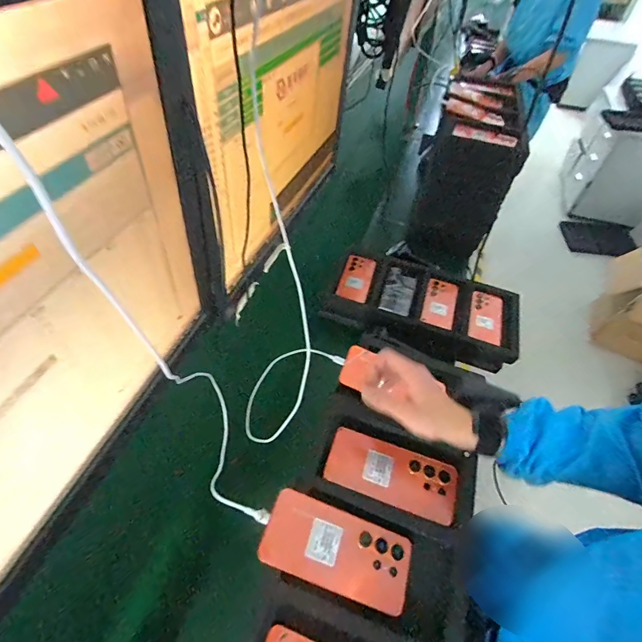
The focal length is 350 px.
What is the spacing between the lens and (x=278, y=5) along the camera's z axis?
295 millimetres

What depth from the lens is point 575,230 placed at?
2.192 meters

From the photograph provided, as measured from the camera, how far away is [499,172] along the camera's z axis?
1.050 metres

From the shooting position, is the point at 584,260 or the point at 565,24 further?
the point at 584,260

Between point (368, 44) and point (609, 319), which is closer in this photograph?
point (368, 44)

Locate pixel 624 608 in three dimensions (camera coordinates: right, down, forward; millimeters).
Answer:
(221, 209, 258)

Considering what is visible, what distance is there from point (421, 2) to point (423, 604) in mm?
1412

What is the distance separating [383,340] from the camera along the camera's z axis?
2.998 ft

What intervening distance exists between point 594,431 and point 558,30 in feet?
6.560

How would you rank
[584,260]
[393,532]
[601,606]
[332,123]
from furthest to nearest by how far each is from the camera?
[584,260] > [332,123] > [393,532] > [601,606]

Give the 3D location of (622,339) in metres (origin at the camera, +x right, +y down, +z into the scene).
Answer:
(1.388, 0.085, 1.630)

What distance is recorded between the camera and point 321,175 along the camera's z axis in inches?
22.74

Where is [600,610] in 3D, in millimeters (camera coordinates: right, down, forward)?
(218, 227, 277)

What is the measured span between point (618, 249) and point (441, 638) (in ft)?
7.585

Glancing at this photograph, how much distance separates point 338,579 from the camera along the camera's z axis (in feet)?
1.292

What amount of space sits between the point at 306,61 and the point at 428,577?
0.592 metres

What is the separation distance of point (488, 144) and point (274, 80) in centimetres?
88.9

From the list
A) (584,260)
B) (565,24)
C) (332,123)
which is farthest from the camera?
(584,260)

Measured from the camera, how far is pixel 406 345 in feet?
2.963

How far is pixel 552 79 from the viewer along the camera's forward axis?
1.821 meters

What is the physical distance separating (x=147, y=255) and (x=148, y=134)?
0.081m

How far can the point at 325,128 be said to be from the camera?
1.681ft

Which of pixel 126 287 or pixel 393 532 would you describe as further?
pixel 393 532
